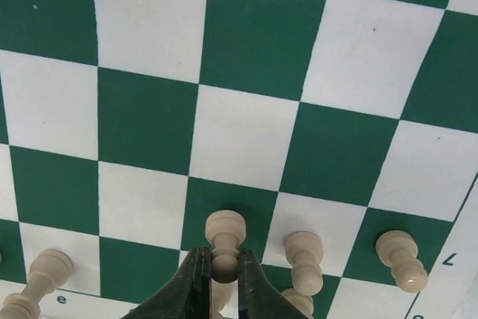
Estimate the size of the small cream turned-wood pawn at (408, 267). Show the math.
Real size: about 2.8 cm
Edges: (385, 232), (422, 288)
Size in pixels = sqrt((422 - 385)^2 + (288 - 232)^2) = 67 px
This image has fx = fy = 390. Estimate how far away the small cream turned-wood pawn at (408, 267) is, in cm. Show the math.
Depth = focal length * real size / size in pixels = 390 * 2.8 / 67 = 16.3 cm
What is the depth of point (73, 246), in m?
0.180
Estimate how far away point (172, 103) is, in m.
0.144
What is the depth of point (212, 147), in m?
0.152
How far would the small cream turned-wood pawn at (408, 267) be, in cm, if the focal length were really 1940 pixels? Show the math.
Depth = focal length * real size / size in pixels = 1940 * 2.8 / 67 = 81.1 cm
